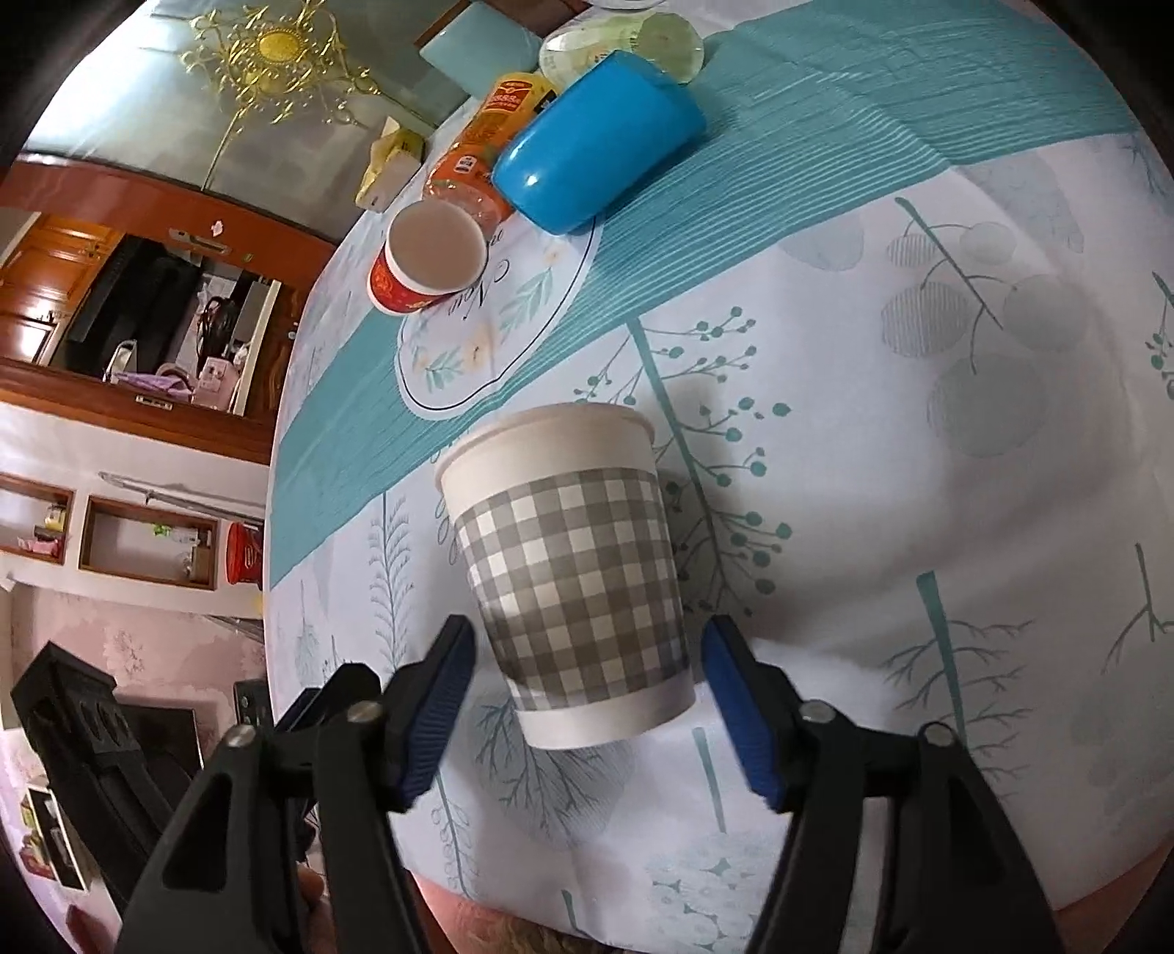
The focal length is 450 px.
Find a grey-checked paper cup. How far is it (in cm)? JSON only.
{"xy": [552, 494], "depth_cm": 10.8}
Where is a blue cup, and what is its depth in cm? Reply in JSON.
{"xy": [552, 177], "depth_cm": 16.9}
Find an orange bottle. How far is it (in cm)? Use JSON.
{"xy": [458, 180], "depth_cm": 21.9}
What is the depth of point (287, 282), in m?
0.69
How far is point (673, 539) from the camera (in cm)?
15.2
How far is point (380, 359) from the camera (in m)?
0.34
